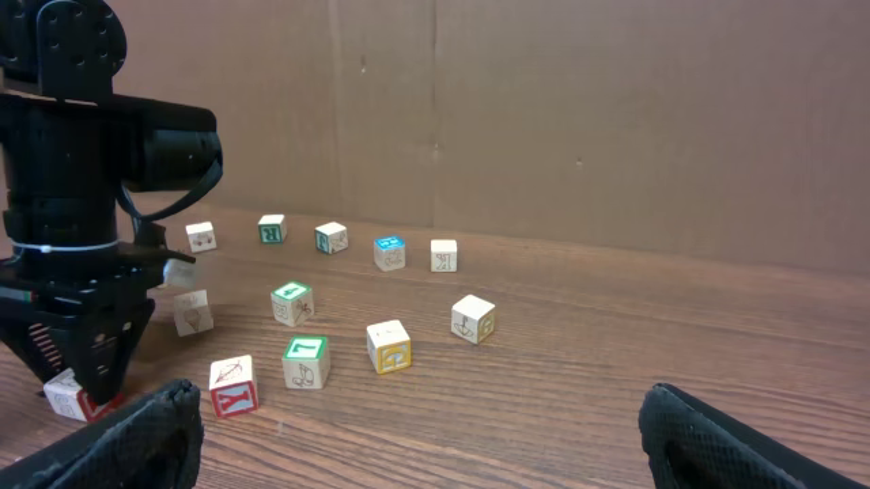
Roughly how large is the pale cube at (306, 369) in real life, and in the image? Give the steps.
True size: about 4.0 cm
Edge pixels: (306, 336), (306, 387)
Apparent size = 387 - 336 = 51 px
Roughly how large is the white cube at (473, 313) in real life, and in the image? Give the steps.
True size: about 4.2 cm
Edge pixels: (473, 296), (473, 342)
Apparent size = 342 - 296 = 46 px
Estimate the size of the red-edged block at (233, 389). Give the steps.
True size: about 4.1 cm
Edge pixels: (227, 359), (238, 413)
Apparent size = sqrt((238 - 227)^2 + (413 - 359)^2) = 55 px
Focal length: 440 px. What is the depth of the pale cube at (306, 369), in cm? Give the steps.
Distance from the camera = focal length * true size / apparent size = 440 * 4.0 / 51 = 34.5 cm
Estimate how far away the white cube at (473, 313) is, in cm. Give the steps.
Distance from the camera = focal length * true size / apparent size = 440 * 4.2 / 46 = 40.2 cm
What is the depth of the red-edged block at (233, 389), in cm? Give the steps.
Distance from the camera = focal length * true size / apparent size = 440 * 4.1 / 55 = 32.8 cm
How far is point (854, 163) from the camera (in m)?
0.48
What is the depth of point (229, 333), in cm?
41.9
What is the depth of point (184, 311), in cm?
40.6
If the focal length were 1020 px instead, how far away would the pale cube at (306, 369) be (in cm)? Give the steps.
Distance from the camera = focal length * true size / apparent size = 1020 * 4.0 / 51 = 80.0 cm
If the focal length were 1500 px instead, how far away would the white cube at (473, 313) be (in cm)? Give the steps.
Distance from the camera = focal length * true size / apparent size = 1500 * 4.2 / 46 = 137.0 cm
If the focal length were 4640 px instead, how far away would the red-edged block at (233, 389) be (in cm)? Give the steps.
Distance from the camera = focal length * true size / apparent size = 4640 * 4.1 / 55 = 345.9 cm
